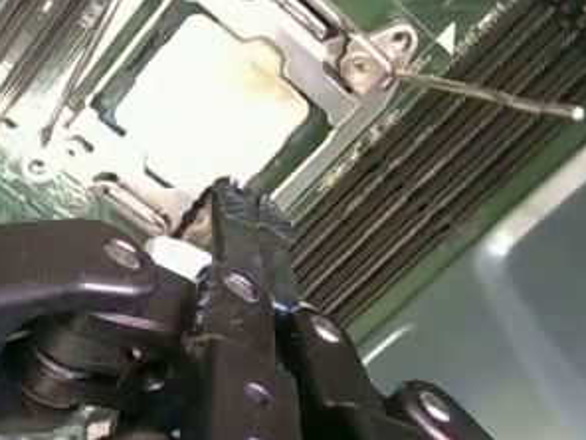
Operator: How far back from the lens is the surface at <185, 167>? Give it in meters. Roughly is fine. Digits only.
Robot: 0.23
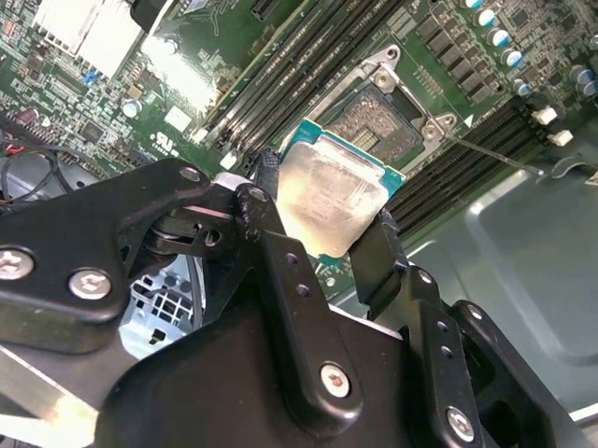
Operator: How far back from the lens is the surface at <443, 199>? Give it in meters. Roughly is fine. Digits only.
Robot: 0.26
